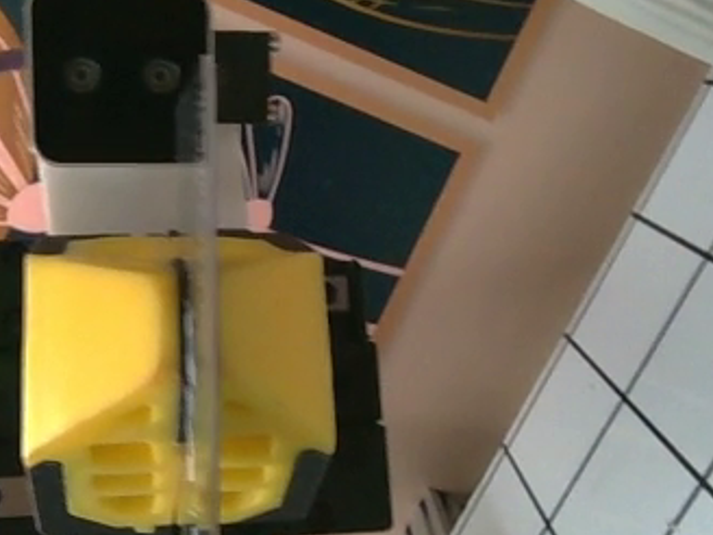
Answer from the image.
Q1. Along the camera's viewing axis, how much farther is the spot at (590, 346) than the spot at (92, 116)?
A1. 43.1 centimeters.

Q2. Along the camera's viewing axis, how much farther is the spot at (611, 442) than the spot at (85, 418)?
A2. 44.1 centimeters.

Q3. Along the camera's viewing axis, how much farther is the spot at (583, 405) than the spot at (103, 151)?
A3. 40.6 centimeters.

